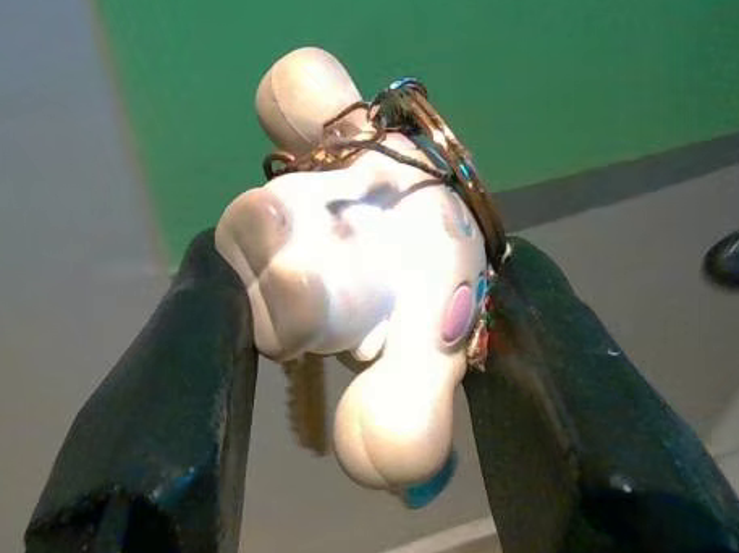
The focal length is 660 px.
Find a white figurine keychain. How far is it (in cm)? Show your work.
Location: (367, 251)
Opposite edges: (217, 230), (486, 309)
Apparent span = sqrt((486 - 217)^2 + (309 - 230)^2) = 280 px
Actual span: about 3.6 cm
Depth = focal length * actual span / apparent span = 660 * 3.6 / 280 = 8.5 cm
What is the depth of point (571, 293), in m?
0.083
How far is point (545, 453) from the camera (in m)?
0.066
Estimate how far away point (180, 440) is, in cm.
6.1
